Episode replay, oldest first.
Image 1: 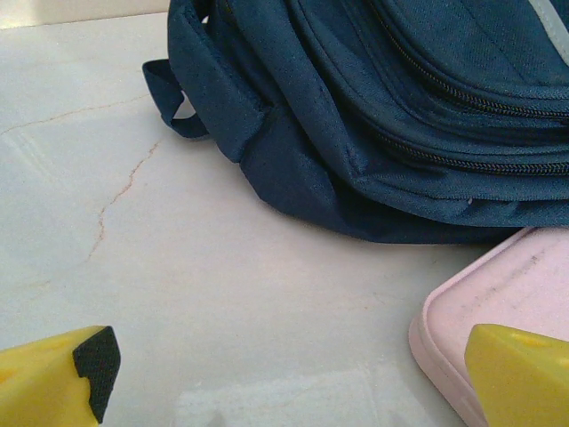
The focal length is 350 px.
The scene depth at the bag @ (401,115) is 141 mm.
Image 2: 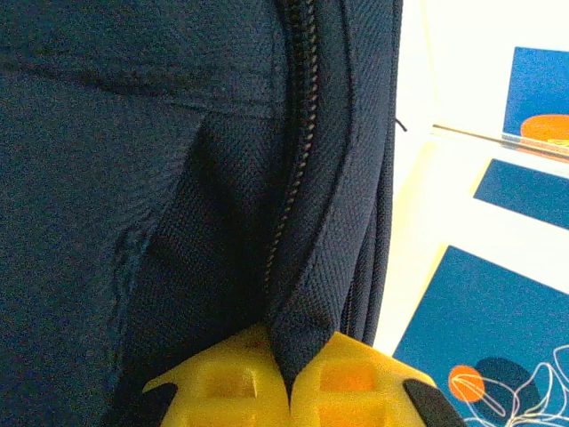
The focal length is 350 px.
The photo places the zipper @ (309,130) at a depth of 68 mm.
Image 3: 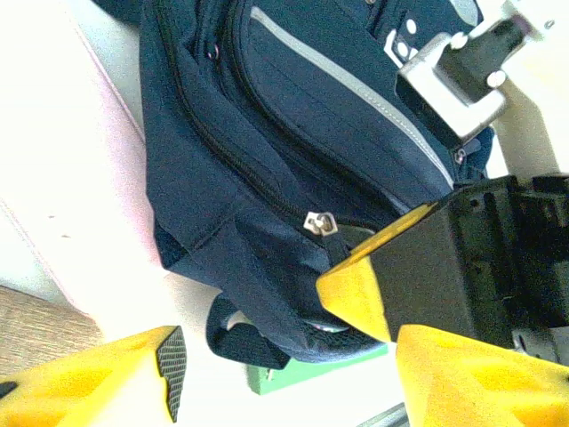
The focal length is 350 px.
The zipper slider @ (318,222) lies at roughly 179 mm from the camera.
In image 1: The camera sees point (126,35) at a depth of 353 mm.
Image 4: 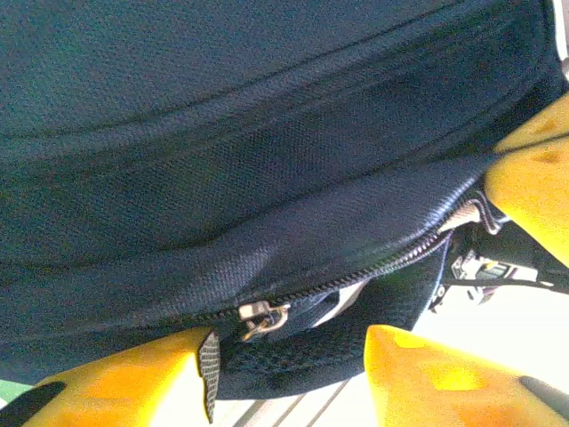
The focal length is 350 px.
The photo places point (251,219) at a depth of 85 mm.
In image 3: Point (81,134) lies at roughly 211 mm from the camera.
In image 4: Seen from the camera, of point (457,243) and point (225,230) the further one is point (457,243).
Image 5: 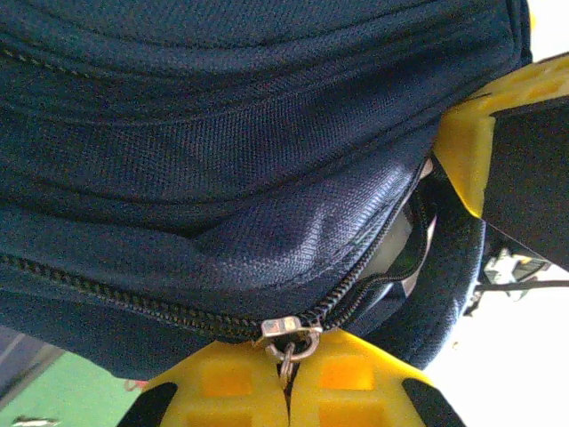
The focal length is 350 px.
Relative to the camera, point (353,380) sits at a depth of 72 mm.
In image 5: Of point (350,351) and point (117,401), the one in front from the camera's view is point (350,351).
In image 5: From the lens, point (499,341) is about 370 mm away.
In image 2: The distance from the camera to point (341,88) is 66 mm.
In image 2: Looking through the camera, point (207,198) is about 74 mm away.
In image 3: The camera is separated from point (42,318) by 189 mm.
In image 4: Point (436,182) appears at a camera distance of 86 mm.
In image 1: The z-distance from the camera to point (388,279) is 166 mm.
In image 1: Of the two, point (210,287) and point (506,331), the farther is point (210,287).
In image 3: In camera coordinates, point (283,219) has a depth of 189 mm.
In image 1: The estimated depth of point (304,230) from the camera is 188 mm.
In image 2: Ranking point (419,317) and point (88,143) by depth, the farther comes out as point (419,317).
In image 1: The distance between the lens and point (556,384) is 64 mm.
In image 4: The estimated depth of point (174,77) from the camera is 71 mm.
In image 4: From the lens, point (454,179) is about 87 mm away.
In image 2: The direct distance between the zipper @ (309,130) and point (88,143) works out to 39 mm.
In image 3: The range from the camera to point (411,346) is 83 mm.
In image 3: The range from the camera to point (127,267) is 216 mm.
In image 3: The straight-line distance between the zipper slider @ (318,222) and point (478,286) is 77 mm.
